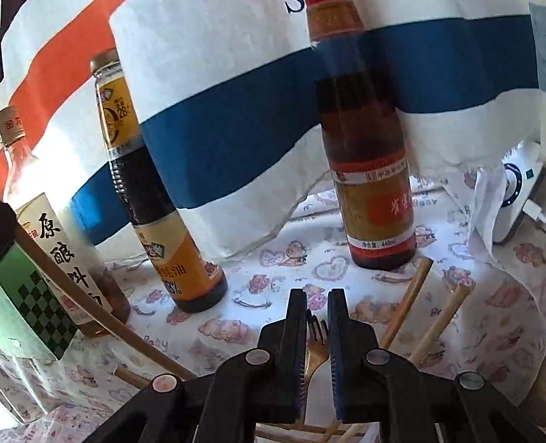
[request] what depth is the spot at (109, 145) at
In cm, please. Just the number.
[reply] 21.4
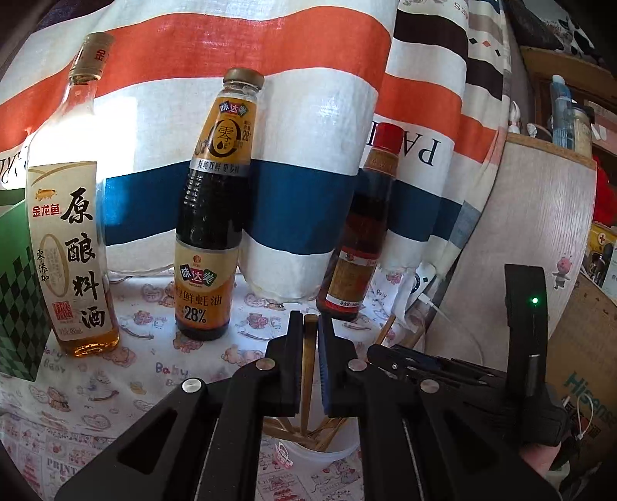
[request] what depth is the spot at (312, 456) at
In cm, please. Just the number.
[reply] 16.4
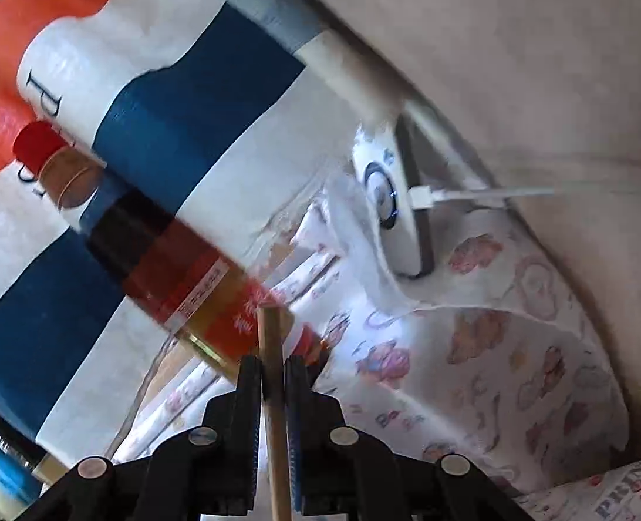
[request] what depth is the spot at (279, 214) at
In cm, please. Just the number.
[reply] 18.7
